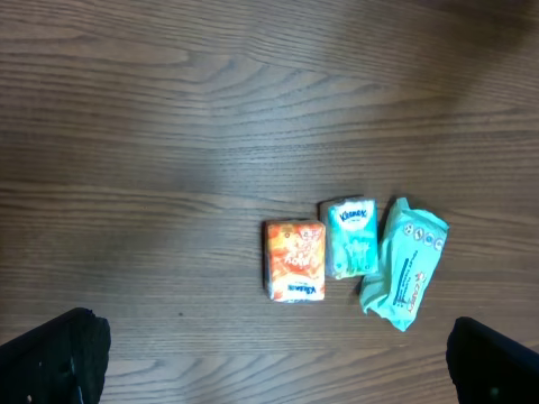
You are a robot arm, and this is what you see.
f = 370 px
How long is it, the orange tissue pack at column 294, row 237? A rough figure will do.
Based on the photo, the length of the orange tissue pack at column 294, row 237 is estimated at 8 cm.
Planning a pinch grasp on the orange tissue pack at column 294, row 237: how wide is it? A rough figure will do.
A gripper closing on the orange tissue pack at column 294, row 237 needs an opening of about 5 cm.
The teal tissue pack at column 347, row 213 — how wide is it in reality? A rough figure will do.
The breadth of the teal tissue pack at column 347, row 213 is about 5 cm.
